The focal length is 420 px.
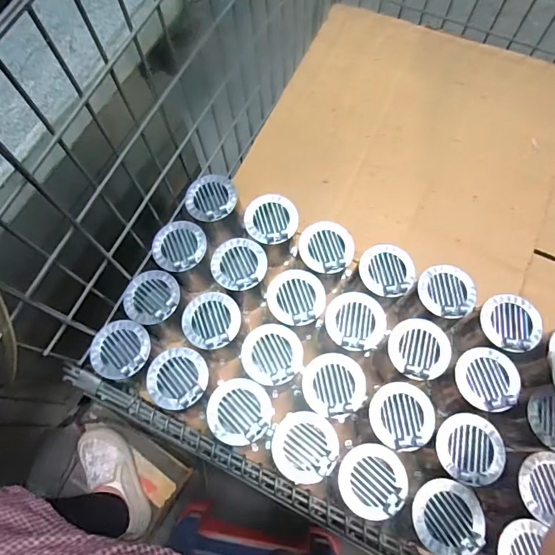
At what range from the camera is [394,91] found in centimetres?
88.0

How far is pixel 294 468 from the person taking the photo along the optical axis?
0.54m

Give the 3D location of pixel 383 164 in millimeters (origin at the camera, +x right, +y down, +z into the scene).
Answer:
(214, -228, 838)

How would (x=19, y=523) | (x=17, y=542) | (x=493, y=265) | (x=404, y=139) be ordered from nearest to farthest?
(x=17, y=542) → (x=19, y=523) → (x=493, y=265) → (x=404, y=139)

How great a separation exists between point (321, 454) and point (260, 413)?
98 millimetres

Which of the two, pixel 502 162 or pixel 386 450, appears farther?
pixel 502 162

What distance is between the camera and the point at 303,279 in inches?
24.94

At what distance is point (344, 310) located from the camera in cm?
62.7

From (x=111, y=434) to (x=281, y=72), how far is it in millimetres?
854

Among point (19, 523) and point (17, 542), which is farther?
point (19, 523)

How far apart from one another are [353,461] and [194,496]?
0.61m

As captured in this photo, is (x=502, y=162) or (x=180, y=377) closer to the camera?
(x=180, y=377)

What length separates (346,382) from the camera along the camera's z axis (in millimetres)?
585

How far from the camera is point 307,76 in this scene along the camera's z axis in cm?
89.8

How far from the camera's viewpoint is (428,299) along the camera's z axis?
627 millimetres

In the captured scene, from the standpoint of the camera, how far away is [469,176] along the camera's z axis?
811mm

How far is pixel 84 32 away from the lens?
0.54 metres

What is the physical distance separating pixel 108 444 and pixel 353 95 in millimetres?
909

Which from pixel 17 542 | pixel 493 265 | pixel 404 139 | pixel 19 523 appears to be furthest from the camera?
pixel 404 139

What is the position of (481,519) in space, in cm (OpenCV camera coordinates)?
(24.8, 29.5, 50.7)

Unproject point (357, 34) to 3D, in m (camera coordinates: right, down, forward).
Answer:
(0.174, -0.531, 0.909)

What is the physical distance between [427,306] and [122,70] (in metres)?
0.51

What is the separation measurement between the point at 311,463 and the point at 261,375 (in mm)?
132
